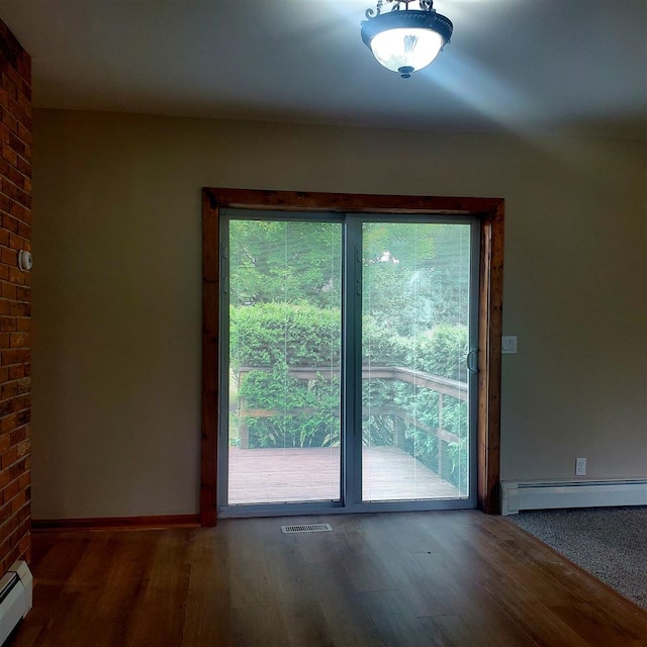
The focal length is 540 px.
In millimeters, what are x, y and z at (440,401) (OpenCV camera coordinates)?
(792, 532, 3674)

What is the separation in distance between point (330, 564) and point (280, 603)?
0.45 metres

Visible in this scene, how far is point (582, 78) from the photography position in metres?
2.77

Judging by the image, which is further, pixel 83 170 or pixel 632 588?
pixel 83 170

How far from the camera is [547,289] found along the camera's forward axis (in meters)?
3.64

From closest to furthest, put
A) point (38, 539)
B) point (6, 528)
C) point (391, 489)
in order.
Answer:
point (6, 528)
point (38, 539)
point (391, 489)

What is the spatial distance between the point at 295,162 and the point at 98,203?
122 centimetres

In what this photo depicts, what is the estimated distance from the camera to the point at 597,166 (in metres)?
3.70

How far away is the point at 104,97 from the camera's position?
3.02m

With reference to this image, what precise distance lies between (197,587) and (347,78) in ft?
8.54

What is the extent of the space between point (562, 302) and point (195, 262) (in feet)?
7.99

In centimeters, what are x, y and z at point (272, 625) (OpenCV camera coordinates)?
(-21, 124, 223)

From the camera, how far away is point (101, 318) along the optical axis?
324 cm

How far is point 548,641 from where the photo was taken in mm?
2125

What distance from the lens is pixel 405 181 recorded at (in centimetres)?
352

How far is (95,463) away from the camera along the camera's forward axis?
128 inches

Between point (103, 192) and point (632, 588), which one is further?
point (103, 192)

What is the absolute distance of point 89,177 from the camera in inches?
127

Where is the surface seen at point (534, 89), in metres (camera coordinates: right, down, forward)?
(1.13, -1.26, 2.90)

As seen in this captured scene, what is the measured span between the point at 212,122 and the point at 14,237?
1.43m

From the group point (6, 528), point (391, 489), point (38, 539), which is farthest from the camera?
point (391, 489)

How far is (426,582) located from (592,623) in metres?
0.72

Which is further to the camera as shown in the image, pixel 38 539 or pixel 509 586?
pixel 38 539
